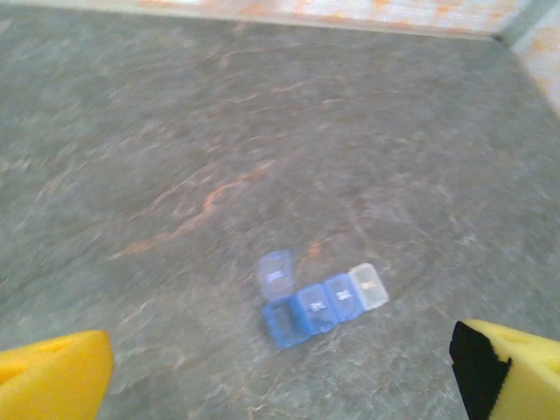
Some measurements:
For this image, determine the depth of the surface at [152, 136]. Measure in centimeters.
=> 35.0 centimeters
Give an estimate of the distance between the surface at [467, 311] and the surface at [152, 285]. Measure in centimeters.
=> 32.0 centimeters
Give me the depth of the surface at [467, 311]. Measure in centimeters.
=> 36.4 centimeters
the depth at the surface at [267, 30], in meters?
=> 0.484 meters
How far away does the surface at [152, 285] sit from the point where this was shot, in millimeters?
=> 285 millimeters
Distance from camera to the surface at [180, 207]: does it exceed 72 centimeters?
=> no
